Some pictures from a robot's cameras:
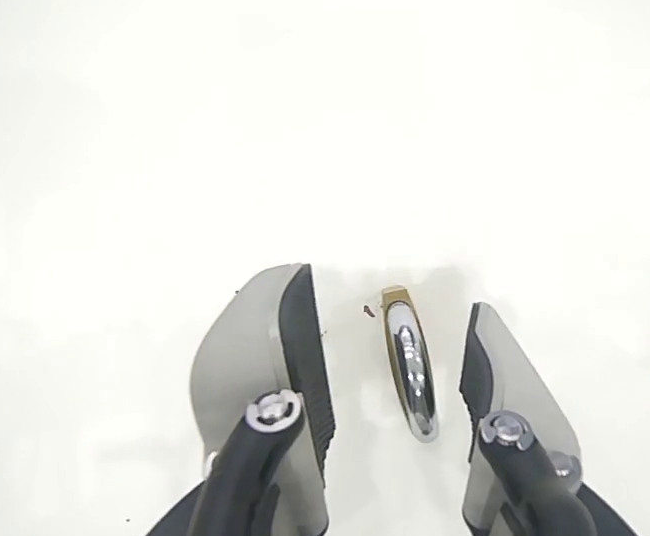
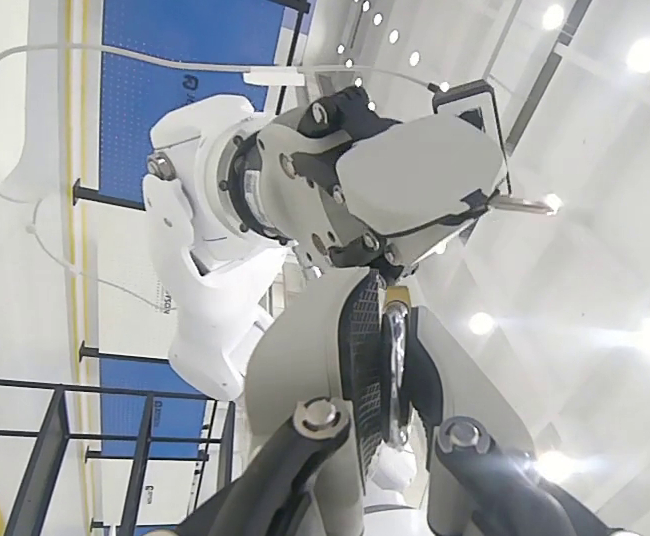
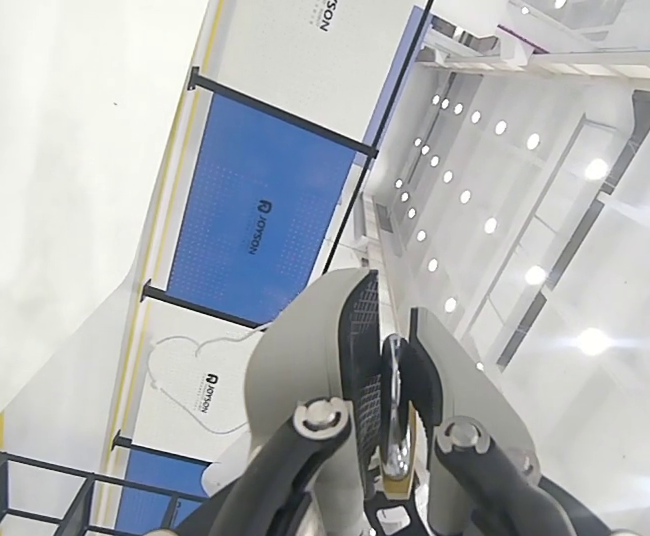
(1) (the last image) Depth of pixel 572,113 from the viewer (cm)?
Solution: 1022.2cm
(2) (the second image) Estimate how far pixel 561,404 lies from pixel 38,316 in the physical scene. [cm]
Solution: 685.8cm
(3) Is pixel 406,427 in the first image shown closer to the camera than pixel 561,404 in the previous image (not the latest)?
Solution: yes
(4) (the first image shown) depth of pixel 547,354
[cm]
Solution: 16.3cm
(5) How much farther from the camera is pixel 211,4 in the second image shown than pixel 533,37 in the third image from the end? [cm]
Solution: 273.3cm
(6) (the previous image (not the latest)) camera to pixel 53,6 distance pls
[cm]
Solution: 267.3cm
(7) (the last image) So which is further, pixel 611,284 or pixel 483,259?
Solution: pixel 483,259
